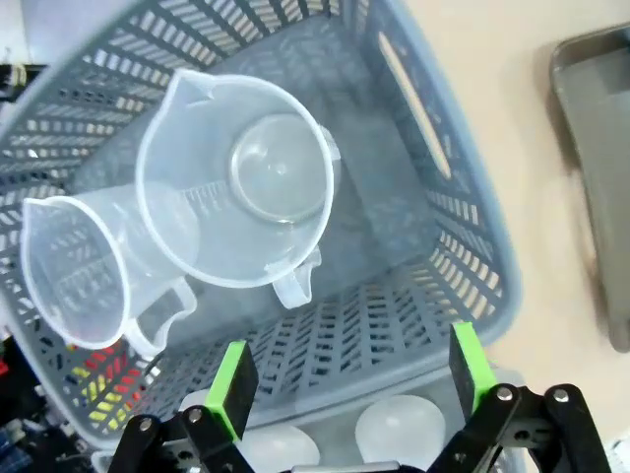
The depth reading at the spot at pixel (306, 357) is 0.205 m.
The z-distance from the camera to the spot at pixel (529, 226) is 0.255 m.
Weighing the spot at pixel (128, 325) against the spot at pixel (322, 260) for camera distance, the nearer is the spot at pixel (128, 325).
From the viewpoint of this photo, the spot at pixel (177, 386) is 0.245 m away.
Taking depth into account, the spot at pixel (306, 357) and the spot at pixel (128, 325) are 0.113 m apart.
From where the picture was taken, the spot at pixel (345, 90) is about 0.242 m away.
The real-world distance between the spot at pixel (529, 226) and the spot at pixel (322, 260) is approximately 0.171 m.
